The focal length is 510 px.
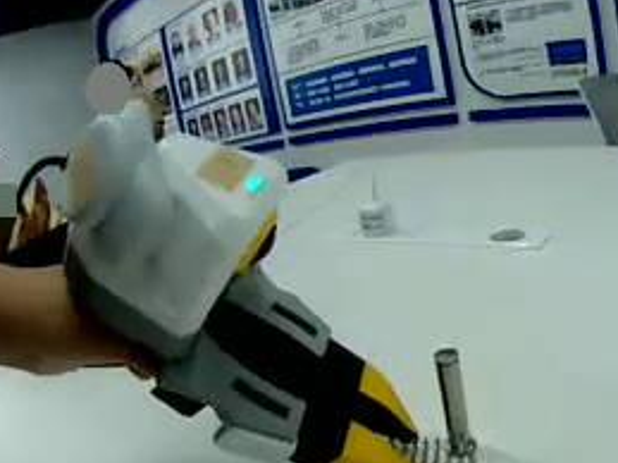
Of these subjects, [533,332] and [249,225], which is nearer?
[249,225]

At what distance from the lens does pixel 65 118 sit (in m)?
4.520

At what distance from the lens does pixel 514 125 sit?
2.191 m

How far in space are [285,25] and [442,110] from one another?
116.8cm

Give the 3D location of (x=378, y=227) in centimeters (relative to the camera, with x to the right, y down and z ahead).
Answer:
(8.5, -0.5, 61.3)

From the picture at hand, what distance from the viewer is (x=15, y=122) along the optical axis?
13.633 feet

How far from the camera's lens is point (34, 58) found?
4.242 metres

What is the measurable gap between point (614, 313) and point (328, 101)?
2.728 m

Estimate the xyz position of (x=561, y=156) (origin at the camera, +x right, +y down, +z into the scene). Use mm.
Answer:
(490, -161, 896)

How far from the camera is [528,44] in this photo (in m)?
1.990

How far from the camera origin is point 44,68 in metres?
4.326

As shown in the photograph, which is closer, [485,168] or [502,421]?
[502,421]

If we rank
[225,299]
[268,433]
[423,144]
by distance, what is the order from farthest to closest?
[423,144], [225,299], [268,433]

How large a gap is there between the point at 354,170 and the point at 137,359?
105.4 centimetres

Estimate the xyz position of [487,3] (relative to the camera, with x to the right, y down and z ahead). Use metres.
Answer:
(0.764, -1.081, 2.050)

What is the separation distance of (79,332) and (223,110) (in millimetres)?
3567

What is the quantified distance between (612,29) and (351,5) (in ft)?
4.489

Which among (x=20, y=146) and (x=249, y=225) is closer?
(x=249, y=225)

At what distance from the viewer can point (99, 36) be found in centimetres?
456.1

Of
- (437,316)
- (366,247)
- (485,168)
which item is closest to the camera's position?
(437,316)

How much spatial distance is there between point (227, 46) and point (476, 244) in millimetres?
3182

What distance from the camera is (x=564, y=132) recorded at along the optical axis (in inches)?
79.79

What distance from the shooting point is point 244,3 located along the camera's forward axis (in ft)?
10.106
